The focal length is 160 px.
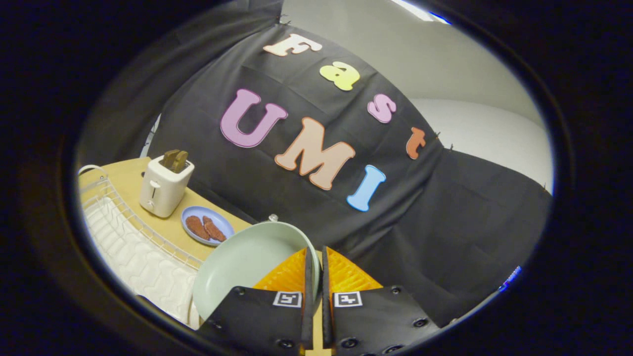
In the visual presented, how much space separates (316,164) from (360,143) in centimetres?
29.5

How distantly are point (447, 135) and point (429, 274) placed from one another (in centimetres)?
153.0

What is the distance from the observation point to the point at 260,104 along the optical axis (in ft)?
2.206

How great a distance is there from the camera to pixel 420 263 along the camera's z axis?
2.695ft

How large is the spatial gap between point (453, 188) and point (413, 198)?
14.45 inches

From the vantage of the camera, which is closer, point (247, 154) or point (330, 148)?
point (247, 154)

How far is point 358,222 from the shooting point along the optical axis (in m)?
0.935

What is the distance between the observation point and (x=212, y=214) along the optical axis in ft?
1.773

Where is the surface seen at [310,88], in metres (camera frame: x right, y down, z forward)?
(-0.048, -0.587, 0.718)

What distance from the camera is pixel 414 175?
103.6 cm

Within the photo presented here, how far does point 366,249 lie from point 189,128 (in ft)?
4.529

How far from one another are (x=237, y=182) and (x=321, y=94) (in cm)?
68.5

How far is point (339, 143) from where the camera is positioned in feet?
2.709

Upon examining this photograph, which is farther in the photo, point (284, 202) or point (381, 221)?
point (381, 221)

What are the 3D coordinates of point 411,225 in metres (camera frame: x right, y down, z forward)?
(0.662, 0.337, 1.002)

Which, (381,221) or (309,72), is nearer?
(309,72)

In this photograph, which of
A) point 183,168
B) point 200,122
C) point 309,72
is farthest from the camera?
point 309,72

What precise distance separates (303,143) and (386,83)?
2.644ft

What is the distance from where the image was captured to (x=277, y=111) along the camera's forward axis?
70.4 cm

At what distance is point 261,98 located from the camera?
66.4cm

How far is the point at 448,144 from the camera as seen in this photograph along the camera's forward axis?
1.199 meters

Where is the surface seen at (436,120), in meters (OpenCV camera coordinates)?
(1.437, -0.892, 1.441)

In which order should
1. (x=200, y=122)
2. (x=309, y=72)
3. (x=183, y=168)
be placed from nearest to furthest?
(x=183, y=168) → (x=200, y=122) → (x=309, y=72)
